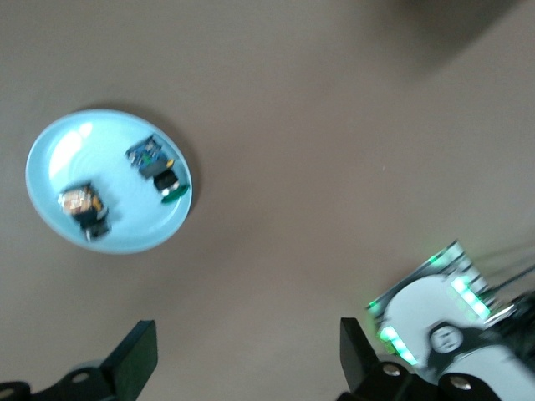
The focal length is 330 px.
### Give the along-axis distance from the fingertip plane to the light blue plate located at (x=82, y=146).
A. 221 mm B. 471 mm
A

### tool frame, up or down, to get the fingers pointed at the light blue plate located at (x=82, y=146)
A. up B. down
A

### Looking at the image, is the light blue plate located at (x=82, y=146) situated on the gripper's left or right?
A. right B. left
B

